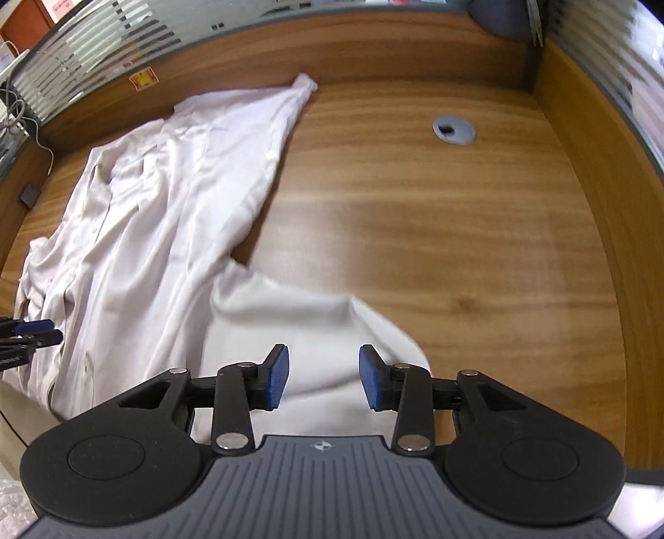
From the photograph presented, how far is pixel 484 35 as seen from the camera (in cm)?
33.8

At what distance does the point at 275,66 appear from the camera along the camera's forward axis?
45.2 centimetres

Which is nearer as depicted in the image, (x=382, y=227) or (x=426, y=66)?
(x=382, y=227)

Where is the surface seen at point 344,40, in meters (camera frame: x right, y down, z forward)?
(0.037, -0.385, 0.399)

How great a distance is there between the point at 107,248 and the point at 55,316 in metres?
0.14

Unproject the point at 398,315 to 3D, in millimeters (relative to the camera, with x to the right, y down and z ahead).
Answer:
(70, 36, 277)

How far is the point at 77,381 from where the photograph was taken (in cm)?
29.6

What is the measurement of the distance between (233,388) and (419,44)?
543 mm

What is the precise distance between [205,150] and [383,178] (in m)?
0.27

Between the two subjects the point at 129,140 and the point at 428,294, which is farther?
the point at 129,140

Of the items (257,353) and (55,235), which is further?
(55,235)

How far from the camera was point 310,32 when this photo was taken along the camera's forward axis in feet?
1.28

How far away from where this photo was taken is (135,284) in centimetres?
33.9

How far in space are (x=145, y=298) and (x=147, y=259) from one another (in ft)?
0.18

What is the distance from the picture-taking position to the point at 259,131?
413mm

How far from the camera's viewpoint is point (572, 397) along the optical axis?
20.1 centimetres

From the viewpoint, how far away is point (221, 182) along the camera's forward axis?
381mm

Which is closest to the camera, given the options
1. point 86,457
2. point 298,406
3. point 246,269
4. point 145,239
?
point 86,457

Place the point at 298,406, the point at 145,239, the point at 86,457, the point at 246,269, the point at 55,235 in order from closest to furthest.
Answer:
the point at 86,457
the point at 298,406
the point at 246,269
the point at 145,239
the point at 55,235

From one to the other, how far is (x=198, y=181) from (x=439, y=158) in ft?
1.05

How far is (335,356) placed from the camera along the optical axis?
0.845 feet

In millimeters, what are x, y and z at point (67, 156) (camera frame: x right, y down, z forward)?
(-718, -339, 610)

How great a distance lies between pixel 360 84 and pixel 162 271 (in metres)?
0.41
